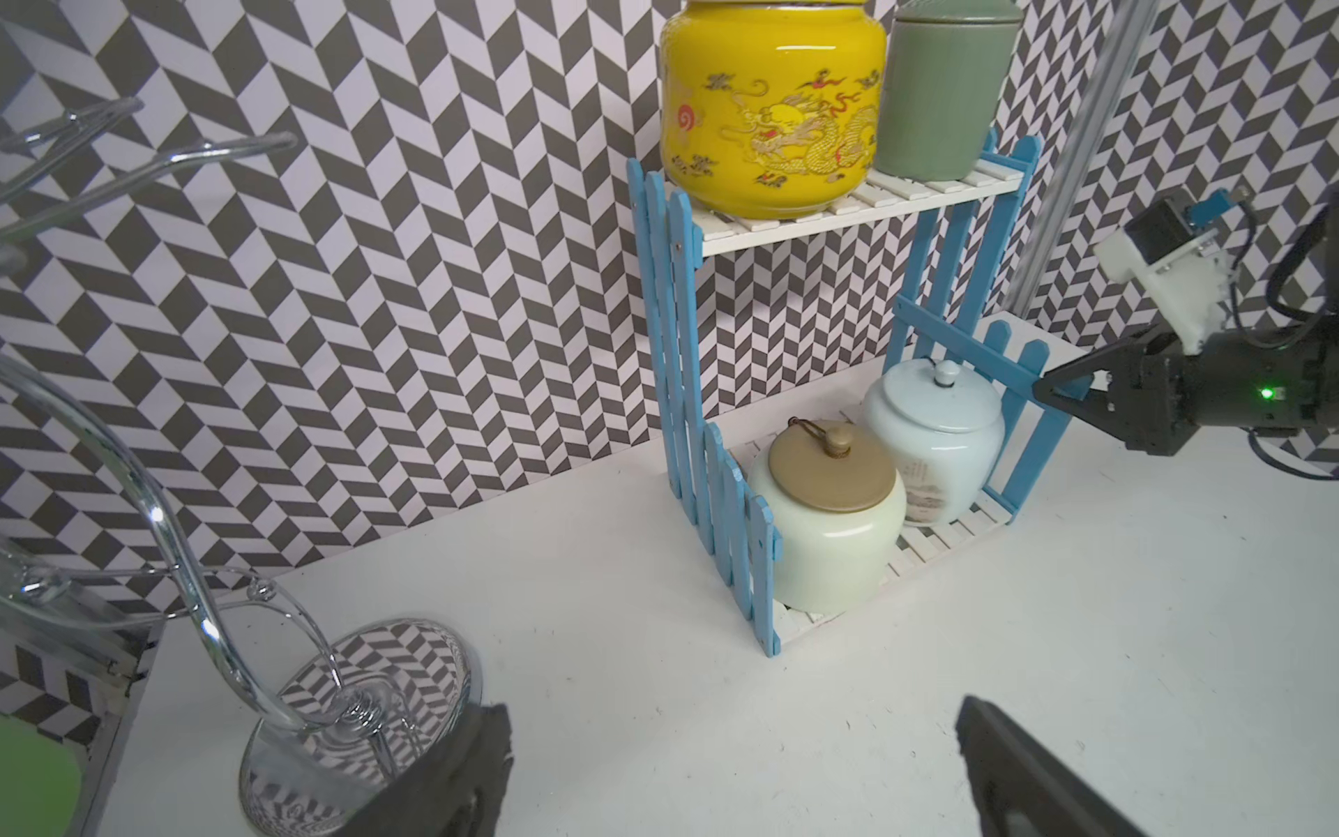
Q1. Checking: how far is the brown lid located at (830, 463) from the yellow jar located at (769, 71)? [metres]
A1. approx. 0.24m

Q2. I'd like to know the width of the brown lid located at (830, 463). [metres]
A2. approx. 0.07m

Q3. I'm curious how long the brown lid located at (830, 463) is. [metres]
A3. approx. 0.10m

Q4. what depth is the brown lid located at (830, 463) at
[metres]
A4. approx. 0.36m

